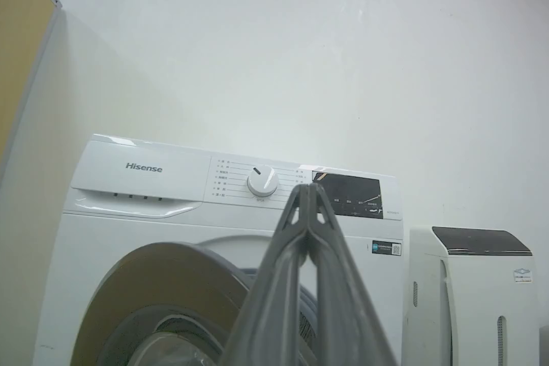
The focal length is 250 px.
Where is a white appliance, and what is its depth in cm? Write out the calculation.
Position in the image: (471, 318)
Opposite edges: (409, 295), (537, 297)
Apparent size = √((537 − 409)² + (297 − 295)²) = 128 px
Actual size ≈ 38.3 cm
Depth = focal length × actual size / apparent size = 250 × 38.3 / 128 = 74.8 cm
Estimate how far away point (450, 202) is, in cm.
96.5
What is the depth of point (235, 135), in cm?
86.3
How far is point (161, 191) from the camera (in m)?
0.431
